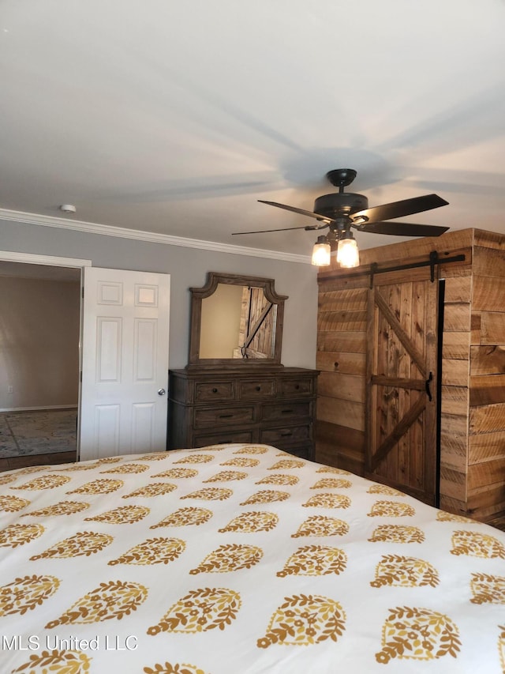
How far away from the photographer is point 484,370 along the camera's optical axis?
11.8 feet

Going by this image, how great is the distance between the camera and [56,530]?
1.53m

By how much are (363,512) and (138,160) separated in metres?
2.01

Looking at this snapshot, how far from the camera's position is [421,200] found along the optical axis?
202 cm

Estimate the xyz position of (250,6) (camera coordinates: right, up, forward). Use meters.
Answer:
(-0.01, 0.92, 1.27)

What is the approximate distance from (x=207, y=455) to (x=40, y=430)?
186 inches

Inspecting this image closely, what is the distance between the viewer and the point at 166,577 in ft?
4.17

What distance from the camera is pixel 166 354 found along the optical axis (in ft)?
13.4

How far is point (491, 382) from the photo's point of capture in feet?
12.0

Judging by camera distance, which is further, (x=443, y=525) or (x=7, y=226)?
(x=7, y=226)

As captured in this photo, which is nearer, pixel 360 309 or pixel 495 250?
pixel 495 250

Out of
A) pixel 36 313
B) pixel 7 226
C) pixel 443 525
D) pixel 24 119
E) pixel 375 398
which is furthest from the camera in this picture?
pixel 36 313

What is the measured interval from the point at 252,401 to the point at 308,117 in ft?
8.97

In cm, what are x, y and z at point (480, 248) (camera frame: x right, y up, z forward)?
(181, 70, 358)

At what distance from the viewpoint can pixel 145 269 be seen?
4.10 m

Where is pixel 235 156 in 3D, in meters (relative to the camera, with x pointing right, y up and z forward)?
(-0.09, 0.91, 2.28)

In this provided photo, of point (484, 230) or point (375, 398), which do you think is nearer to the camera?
point (484, 230)

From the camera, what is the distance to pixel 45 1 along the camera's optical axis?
4.18 ft

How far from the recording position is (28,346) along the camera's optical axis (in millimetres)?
7699

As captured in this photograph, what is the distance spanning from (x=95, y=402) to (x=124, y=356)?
450 mm

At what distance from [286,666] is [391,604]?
35cm

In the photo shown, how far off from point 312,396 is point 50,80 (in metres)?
3.49

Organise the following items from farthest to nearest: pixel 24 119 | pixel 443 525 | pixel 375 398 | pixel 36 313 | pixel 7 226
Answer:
pixel 36 313 > pixel 375 398 > pixel 7 226 > pixel 24 119 > pixel 443 525
